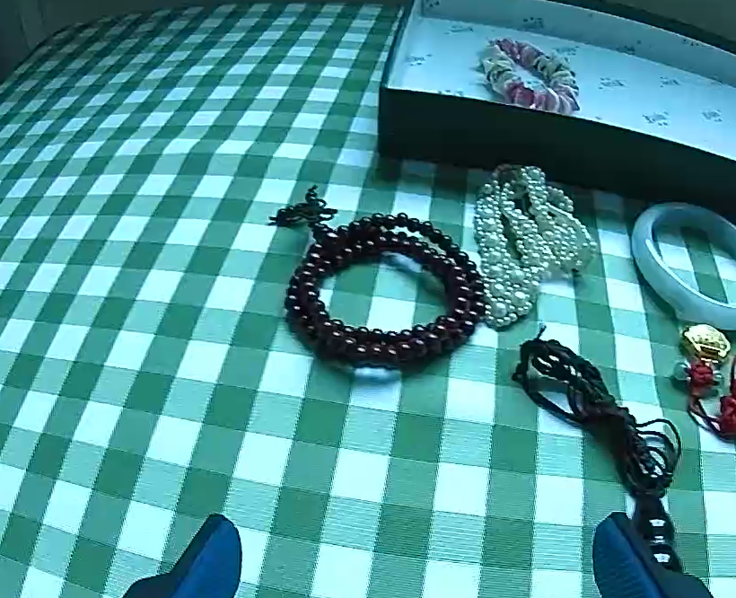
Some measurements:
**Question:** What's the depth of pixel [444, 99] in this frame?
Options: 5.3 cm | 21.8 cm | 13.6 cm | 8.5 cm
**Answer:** 21.8 cm

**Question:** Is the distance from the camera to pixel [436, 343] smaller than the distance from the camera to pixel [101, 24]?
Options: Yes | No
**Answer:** Yes

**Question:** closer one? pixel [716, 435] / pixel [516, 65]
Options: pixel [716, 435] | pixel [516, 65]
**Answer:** pixel [716, 435]

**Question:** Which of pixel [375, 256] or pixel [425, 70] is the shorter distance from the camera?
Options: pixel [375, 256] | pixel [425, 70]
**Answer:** pixel [375, 256]

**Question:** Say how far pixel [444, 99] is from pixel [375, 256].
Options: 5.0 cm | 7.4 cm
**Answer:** 7.4 cm

